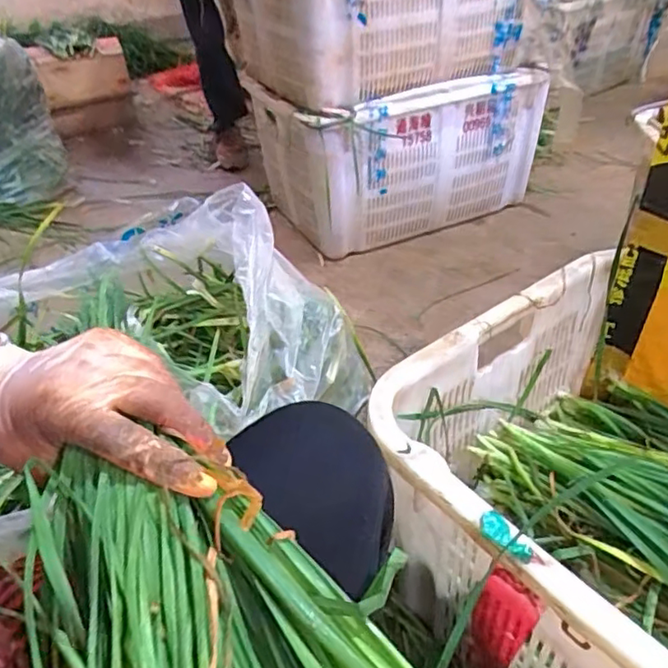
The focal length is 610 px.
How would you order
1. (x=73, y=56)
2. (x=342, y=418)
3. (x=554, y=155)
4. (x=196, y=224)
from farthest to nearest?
1. (x=73, y=56)
2. (x=554, y=155)
3. (x=196, y=224)
4. (x=342, y=418)

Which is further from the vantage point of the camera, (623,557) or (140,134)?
(140,134)

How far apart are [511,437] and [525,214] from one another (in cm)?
110.8

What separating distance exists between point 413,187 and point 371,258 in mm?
202

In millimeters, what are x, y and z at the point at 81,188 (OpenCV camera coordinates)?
(-839, -483, 2025)

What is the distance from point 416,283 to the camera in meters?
1.458

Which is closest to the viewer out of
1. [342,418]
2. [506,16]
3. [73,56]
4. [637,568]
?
[342,418]

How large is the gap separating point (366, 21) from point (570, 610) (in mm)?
1167

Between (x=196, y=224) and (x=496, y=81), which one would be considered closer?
(x=196, y=224)

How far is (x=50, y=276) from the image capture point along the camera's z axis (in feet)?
2.509

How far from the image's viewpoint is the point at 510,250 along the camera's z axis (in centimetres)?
154.9

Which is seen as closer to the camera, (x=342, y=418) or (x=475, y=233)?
(x=342, y=418)

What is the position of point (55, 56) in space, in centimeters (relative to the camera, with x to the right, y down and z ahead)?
(-107.0, -106.7, 233.9)

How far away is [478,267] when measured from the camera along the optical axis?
1.493 meters

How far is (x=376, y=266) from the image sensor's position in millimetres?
1524

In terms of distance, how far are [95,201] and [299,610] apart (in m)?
1.873

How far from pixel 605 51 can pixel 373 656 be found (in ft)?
9.014

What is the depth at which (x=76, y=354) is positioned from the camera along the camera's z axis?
0.332 meters

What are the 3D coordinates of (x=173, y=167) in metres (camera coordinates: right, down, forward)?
(-0.579, -0.603, 2.203)

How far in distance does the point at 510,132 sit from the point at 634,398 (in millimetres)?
930

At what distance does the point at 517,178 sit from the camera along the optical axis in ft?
5.422

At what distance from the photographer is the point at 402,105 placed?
4.455 ft

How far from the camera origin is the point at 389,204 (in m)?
1.513
